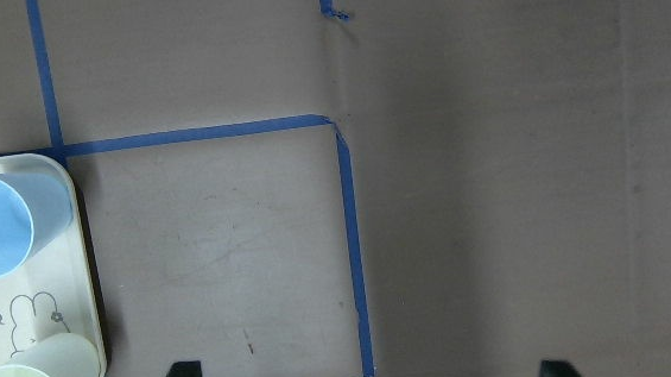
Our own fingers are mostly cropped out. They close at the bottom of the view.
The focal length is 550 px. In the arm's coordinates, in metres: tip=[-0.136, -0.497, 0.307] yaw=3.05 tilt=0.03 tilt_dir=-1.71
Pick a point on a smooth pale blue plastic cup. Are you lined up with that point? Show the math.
Smooth pale blue plastic cup: pixel (6, 215)
Going straight down, the gripper lands at: (350, 209)
Offset right in the image ≈ -0.290 m
Offset up in the image ≈ 0.004 m
Image right, in the arm's axes = (cos(yaw), sin(yaw)) = (cos(3.05), sin(3.05)) = (-0.996, 0.091)
Image up, in the arm's axes = (-sin(yaw), cos(yaw)) = (-0.091, -0.996)
Move = offset right × image right + offset up × image up = -0.290 × (-0.996, 0.091) + 0.004 × (-0.091, -0.996) = (0.288, -0.030) m
New position = tip + move = (-0.136, -0.497) + (0.288, -0.030) = (0.152, -0.527) m
Distance to move = √(0.288² + (-0.030)²) = 0.290 m
Lined up (within 0.02 m)? 0.290 ≥ 0.02, so no
